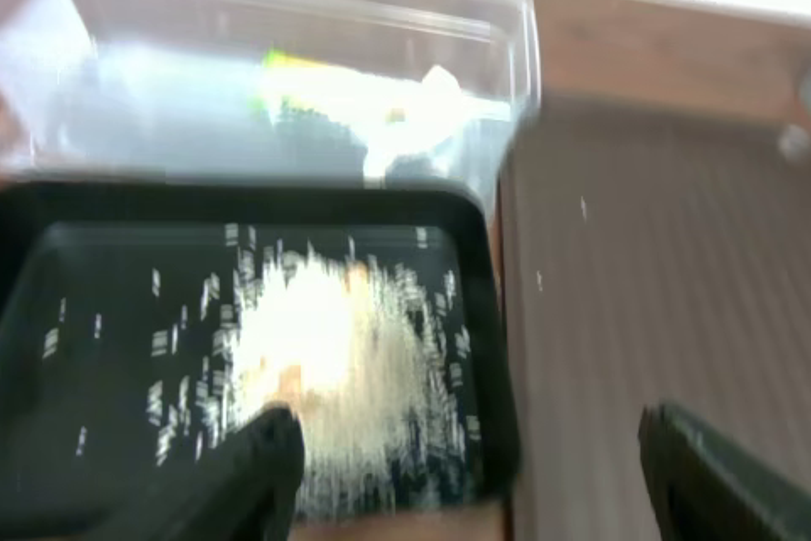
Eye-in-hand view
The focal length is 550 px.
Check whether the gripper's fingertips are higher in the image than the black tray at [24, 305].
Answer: no
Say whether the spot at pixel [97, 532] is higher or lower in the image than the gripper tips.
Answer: lower
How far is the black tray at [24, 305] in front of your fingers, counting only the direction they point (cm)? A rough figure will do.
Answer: 17 cm
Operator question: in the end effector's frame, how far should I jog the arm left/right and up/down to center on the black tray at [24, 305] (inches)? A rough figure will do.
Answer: left 9 in and down 3 in
